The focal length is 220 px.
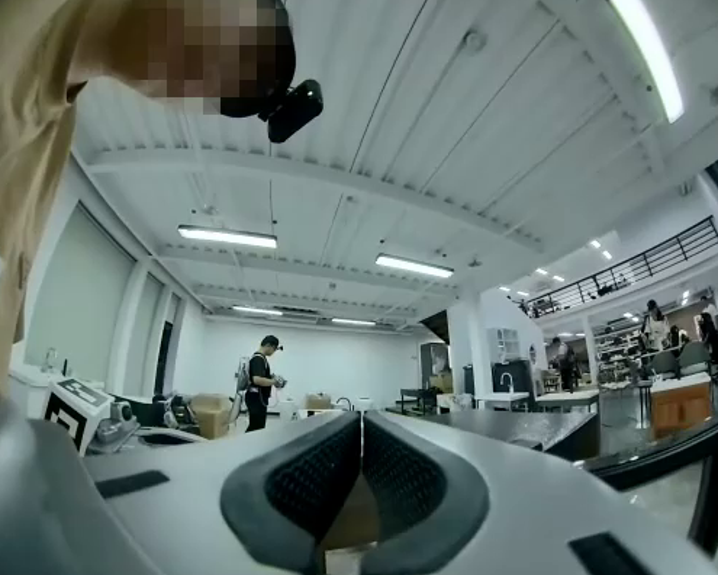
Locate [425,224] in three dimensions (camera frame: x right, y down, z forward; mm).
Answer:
(852, -821, 2698)

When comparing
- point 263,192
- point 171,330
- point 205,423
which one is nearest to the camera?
point 263,192

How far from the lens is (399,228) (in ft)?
9.256

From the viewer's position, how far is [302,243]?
10.665 feet

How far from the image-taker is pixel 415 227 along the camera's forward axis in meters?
2.772

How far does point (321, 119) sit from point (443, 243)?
89.08 inches

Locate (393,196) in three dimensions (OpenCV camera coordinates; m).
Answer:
(0.339, -0.902, 2.075)

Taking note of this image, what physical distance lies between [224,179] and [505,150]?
2807mm

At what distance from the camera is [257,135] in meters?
1.629

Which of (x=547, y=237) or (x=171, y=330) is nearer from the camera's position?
(x=547, y=237)

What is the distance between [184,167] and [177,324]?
4.197 m

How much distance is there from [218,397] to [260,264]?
9.028ft

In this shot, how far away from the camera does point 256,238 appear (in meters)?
2.481

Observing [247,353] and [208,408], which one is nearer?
[208,408]

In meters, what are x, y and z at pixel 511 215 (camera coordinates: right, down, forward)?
(1.914, -0.937, 2.366)

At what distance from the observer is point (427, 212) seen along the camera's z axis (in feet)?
7.335

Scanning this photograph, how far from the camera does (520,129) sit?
1374mm

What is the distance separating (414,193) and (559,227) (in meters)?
2.240

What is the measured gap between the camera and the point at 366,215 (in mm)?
2619

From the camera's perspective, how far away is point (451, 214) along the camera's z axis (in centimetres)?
226.8

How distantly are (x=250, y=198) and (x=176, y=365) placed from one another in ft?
13.987

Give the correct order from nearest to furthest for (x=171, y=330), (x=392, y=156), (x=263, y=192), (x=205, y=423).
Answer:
(x=392, y=156)
(x=263, y=192)
(x=205, y=423)
(x=171, y=330)

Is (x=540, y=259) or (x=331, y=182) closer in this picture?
(x=331, y=182)
